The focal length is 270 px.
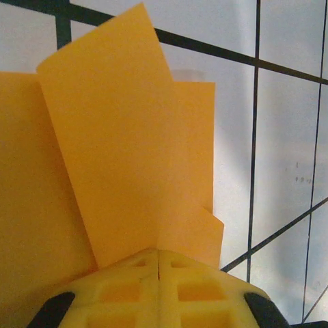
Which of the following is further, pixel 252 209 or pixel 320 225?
pixel 320 225

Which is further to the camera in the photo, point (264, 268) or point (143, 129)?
point (264, 268)

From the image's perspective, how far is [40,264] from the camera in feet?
0.220

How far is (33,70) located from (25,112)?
1.0 cm

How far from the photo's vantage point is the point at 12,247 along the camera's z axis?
0.203 feet

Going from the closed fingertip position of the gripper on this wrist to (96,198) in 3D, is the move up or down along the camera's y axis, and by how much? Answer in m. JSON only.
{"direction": "up", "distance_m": 0.025}

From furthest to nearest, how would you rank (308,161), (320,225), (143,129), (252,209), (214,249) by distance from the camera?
(320,225), (308,161), (252,209), (214,249), (143,129)

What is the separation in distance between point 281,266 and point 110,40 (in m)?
0.183

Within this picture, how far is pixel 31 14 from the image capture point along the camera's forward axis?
0.060m

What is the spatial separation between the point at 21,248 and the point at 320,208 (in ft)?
0.799

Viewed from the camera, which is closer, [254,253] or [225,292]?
[225,292]

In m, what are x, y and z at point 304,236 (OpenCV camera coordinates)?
(0.110, 0.057, 0.215)

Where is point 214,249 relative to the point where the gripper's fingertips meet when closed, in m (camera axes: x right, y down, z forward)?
(0.025, 0.004, 0.028)

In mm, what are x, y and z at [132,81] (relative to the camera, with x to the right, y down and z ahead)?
(-9, -23, 75)

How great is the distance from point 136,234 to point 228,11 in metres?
0.097

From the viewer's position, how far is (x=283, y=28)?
15.3cm

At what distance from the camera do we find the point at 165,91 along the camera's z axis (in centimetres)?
8.3

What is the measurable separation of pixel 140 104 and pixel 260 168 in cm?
9.5

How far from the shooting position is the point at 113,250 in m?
0.080

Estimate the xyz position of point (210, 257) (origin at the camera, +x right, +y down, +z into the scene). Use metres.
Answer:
(0.020, 0.041, 0.120)

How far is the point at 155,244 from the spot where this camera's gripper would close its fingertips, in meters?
0.007

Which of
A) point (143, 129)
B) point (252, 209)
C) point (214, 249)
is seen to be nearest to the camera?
point (143, 129)

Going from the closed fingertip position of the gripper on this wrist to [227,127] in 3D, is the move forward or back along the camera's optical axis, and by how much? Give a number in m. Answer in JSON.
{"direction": "forward", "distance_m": 0.029}

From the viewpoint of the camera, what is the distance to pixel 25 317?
6.6 cm

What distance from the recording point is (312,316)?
0.254 metres

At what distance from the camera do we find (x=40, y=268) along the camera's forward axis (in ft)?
0.220
